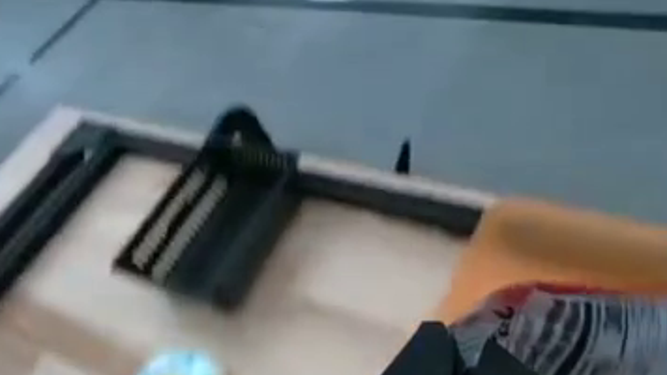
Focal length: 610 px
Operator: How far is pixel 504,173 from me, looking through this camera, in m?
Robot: Approx. 1.588 meters
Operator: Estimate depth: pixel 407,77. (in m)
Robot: Approx. 1.997 meters
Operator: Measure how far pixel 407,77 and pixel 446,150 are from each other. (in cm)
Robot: Approx. 38.3 centimeters
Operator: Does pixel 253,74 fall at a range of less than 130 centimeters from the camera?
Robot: No
